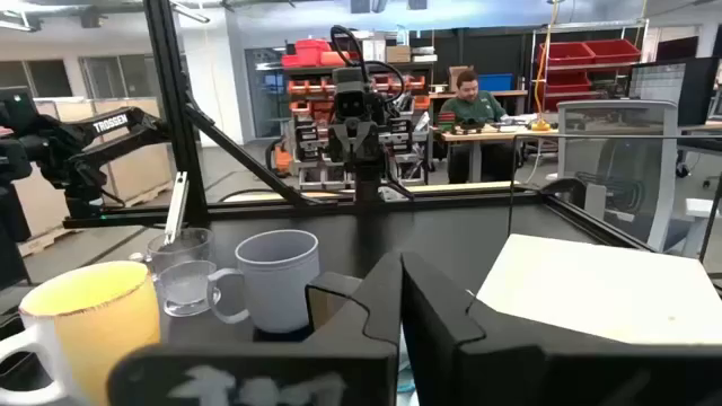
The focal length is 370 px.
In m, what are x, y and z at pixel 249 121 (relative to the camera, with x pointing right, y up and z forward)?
(-1.473, 1.074, 4.759)

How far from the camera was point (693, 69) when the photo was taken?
6.750ft

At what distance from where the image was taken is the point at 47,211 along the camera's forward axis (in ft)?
8.640

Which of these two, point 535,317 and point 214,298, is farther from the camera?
point 214,298

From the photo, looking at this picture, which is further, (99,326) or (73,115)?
(73,115)

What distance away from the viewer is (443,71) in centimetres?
381.1

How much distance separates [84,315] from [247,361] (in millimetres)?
306

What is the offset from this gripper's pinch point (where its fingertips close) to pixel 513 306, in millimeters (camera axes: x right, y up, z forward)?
(134, -80, 239)

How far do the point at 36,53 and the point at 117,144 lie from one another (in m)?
4.589

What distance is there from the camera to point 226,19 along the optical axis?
4.411 m

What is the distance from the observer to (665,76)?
2168 mm

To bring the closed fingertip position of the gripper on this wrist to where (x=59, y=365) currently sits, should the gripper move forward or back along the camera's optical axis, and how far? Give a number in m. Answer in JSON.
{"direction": "forward", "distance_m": 0.160}

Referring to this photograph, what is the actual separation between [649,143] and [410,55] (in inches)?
46.51

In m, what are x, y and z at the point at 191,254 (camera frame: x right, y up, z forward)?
(-0.197, -0.058, 0.419)

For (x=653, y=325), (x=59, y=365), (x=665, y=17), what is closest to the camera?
(x=59, y=365)

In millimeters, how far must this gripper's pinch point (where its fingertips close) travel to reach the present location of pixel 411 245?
478

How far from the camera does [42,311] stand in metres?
0.274

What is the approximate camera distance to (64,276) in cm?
31.2

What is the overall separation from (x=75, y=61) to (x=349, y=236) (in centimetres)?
490.4

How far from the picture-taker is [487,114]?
253.3 cm

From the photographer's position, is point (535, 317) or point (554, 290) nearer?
point (535, 317)

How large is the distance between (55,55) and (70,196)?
4.563 meters

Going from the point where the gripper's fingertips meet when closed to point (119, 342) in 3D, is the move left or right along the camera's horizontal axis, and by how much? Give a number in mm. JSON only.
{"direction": "left", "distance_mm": 202}

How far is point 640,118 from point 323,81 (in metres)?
1.513

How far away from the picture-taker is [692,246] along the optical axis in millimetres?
1430

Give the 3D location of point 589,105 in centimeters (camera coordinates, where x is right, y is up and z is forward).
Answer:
(90.7, 39.3, 145.3)

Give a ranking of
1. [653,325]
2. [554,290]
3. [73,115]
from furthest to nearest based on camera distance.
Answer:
[73,115]
[554,290]
[653,325]
